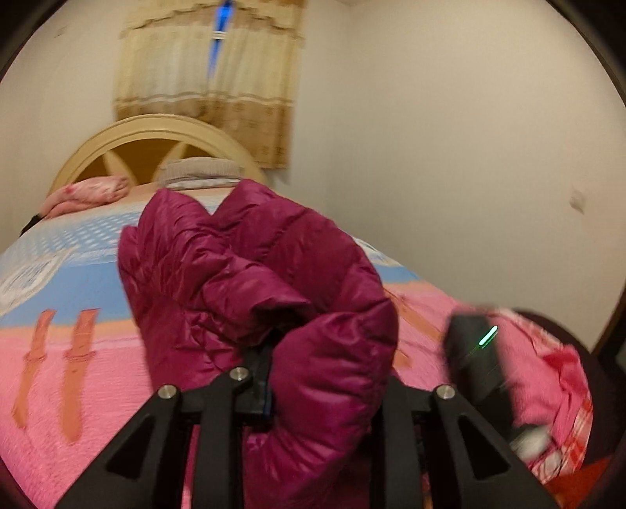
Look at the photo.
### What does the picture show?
A bedroom with a colourful bed, beige curtains and a bunched-up magenta quilted garment held up in front of the camera.

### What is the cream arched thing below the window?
It is the headboard of a bed.

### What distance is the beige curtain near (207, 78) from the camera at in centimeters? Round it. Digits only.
125

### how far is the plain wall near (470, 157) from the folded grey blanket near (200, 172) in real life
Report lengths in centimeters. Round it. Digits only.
164

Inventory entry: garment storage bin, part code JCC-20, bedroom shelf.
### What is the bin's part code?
JCC-20

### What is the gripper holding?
A magenta quilted garment

